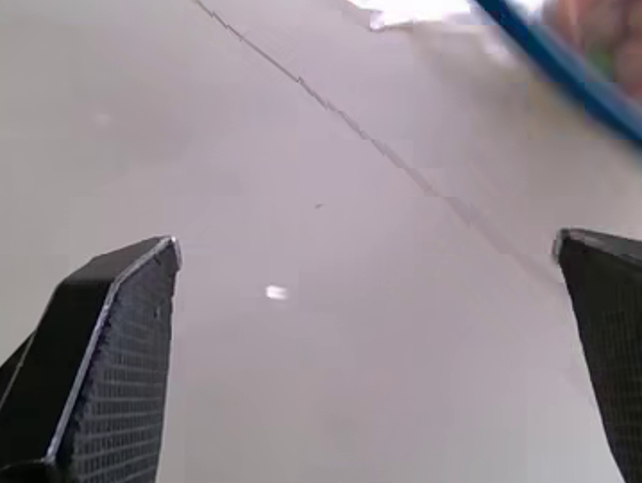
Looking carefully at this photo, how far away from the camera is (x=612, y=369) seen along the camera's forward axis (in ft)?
0.289

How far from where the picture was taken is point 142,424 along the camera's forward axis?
7.9 cm

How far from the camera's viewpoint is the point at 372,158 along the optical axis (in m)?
0.291

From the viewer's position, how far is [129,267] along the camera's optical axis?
0.262ft

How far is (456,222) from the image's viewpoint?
278mm

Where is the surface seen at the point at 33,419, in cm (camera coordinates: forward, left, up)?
(6.0, 2.5, -1.5)

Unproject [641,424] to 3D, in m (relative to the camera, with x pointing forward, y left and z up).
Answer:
(0.080, -0.036, -0.020)

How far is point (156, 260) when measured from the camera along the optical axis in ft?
0.289

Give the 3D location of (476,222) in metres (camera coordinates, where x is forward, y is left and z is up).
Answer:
(0.283, -0.061, 0.008)

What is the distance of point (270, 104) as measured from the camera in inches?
11.54

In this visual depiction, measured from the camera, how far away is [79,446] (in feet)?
0.199

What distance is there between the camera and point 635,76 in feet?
1.259
